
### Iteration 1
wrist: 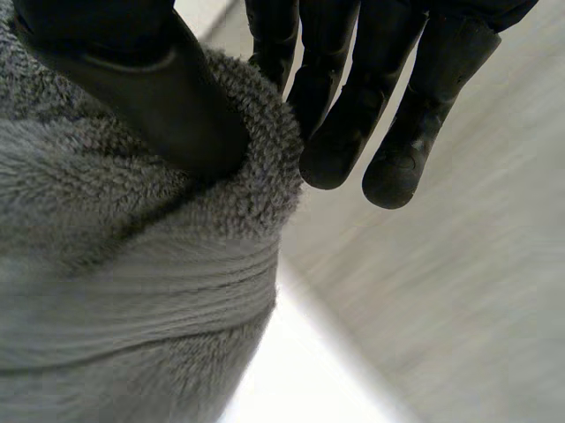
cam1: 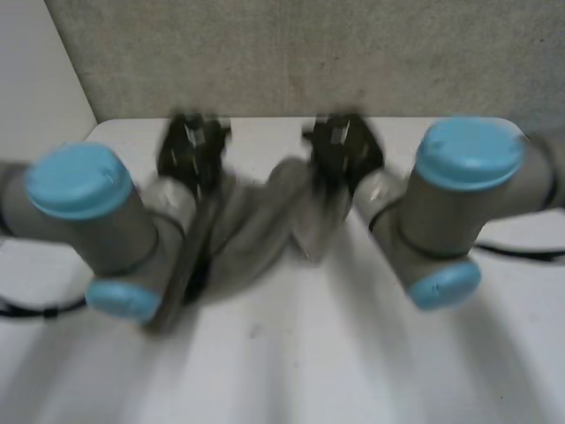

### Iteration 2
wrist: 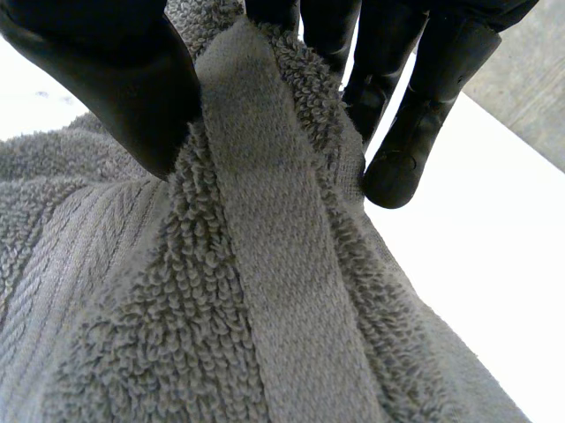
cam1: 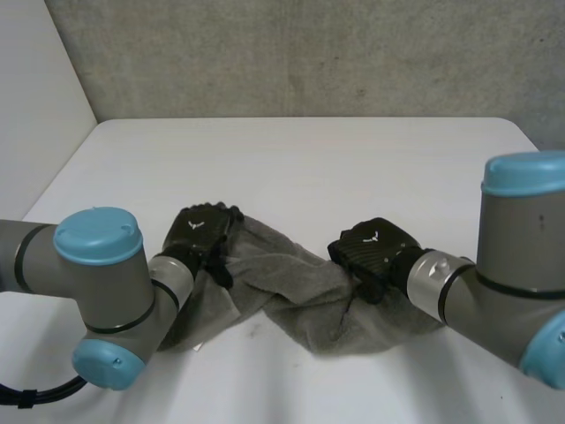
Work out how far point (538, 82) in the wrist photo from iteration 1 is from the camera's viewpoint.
51.5 cm from the camera.

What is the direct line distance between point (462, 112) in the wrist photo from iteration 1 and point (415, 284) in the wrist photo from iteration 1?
About 28.7 cm, straight-line.

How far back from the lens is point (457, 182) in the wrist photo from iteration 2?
It's 48.3 cm away.

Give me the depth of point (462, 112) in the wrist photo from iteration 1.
55.5 cm.

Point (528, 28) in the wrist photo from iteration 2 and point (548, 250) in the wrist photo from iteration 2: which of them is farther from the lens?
I'd go with point (528, 28) in the wrist photo from iteration 2.

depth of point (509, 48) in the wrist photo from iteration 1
Maybe 53.9 cm.

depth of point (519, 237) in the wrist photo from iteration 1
I'd estimate 49.7 cm.

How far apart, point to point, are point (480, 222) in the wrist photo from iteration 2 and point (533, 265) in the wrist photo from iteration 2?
Looks like 7.6 cm.

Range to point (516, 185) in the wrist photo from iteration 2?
50.5 cm from the camera.

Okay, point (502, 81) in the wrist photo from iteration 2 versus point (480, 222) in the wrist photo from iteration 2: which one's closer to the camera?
point (480, 222) in the wrist photo from iteration 2

